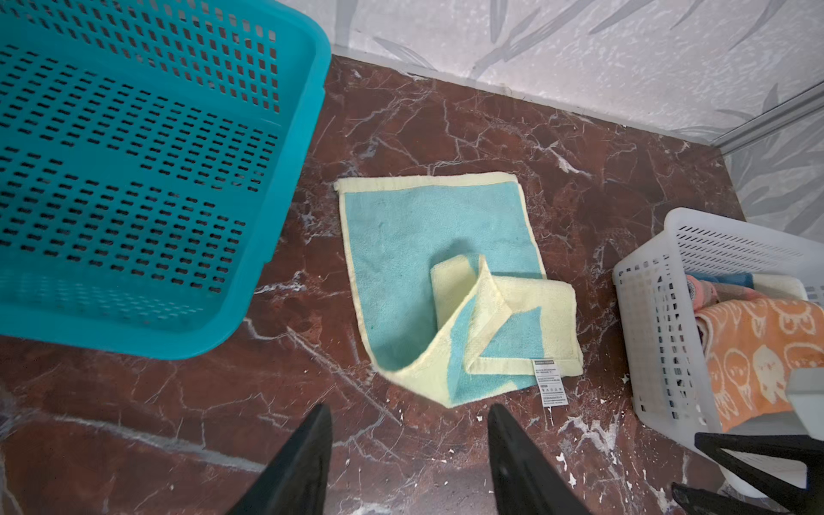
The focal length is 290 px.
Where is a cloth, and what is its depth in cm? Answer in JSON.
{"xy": [453, 335], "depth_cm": 28.2}
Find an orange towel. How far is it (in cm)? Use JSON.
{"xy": [745, 337], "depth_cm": 37.2}
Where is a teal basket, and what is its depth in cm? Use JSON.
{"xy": [161, 102], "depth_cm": 29.1}
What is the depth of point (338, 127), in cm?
34.8
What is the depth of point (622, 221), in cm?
45.5
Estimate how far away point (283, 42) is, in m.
0.25
